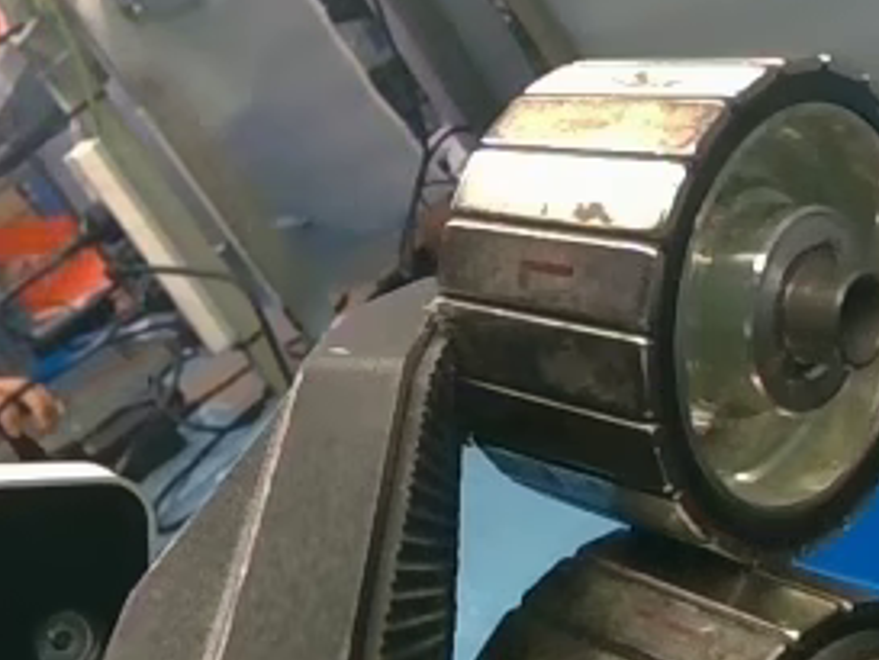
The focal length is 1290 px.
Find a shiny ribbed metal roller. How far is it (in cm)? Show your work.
Location: (684, 259)
Edge pixels: (687, 62), (687, 539)
Span in the image = 539 − 62 = 477 px
True span ≈ 3.4 cm
Depth = focal length × true span ÷ span in the image = 1290 × 3.4 ÷ 477 = 9.2 cm
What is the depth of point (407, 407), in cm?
8.0
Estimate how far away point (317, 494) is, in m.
0.070
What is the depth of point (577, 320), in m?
0.086
